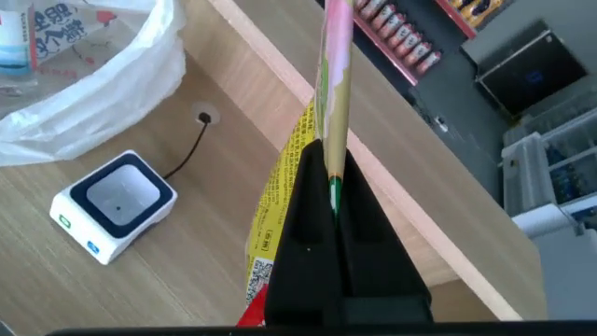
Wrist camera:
Identify whichever of the surface at (174, 68) and the surface at (557, 258) lies farther from the camera.
the surface at (557, 258)

Would you say the surface at (215, 109) lies more than 0.42 m from where the camera is? True or false?
true

Estimate the true distance between the surface at (174, 68) and the surface at (553, 273).
2.712 m

What is the distance between the surface at (215, 109) and the surface at (557, 258), measured point to point?
2.669 m

Tell me the distance between the camera and the surface at (79, 14).
0.462 m

Measure the straight-line distance from the surface at (79, 14) to the surface at (258, 161).
0.359 m

Find the distance between the surface at (397, 141) and the camera.
0.430 m

Find the depth of the surface at (258, 161).
0.589 m

